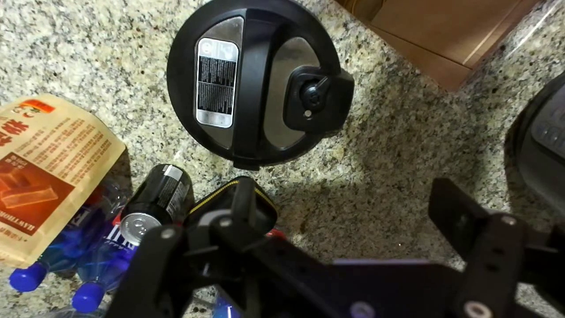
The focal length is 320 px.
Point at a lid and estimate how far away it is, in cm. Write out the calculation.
Pixel: (256, 88)
Endpoints: (185, 127), (325, 29)
Apparent span = sqrt((325 - 185)^2 + (127 - 29)^2) = 171 px
Physical span: about 21.6 cm
Distance = focal length * physical span / apparent span = 320 * 21.6 / 171 = 40.4 cm
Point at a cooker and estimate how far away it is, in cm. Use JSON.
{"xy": [545, 141], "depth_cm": 39.9}
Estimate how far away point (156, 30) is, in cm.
40.7
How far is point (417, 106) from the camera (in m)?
0.46
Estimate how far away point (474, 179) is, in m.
0.52
